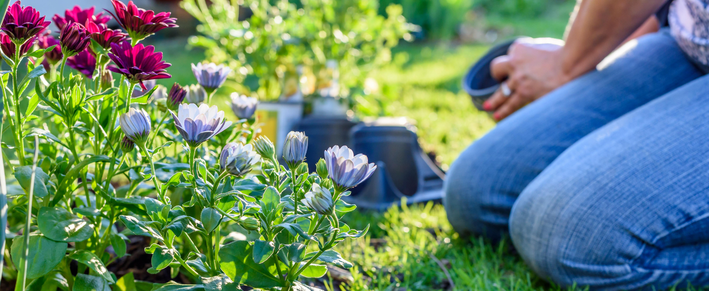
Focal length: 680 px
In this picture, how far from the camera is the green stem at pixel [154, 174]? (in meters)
About 0.581 m.
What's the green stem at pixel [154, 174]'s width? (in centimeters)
About 0.3 cm.
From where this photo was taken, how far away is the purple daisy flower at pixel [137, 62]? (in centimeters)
About 58.9 cm.
